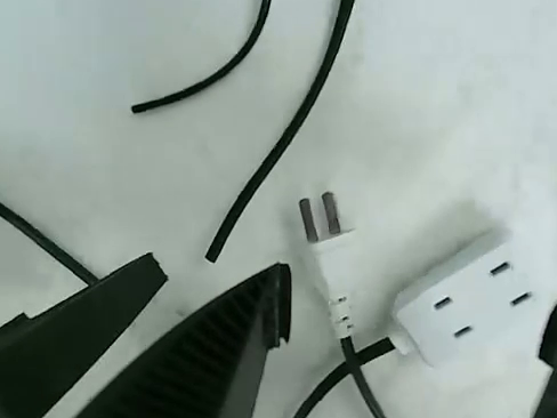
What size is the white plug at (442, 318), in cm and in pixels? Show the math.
Physical size ≈ 5.5 cm
Opposite edges: (399, 349), (518, 266)
Apparent size = sqrt((518 - 399)^2 + (349 - 266)^2) = 145 px
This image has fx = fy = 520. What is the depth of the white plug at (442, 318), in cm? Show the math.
Distance = focal length * physical size / apparent size = 520 * 5.5 / 145 = 19.7 cm
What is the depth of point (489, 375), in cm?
20.8
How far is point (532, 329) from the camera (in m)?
0.201
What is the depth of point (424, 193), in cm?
20.8
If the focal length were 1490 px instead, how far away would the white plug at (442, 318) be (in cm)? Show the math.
Distance = focal length * physical size / apparent size = 1490 * 5.5 / 145 = 56.5 cm
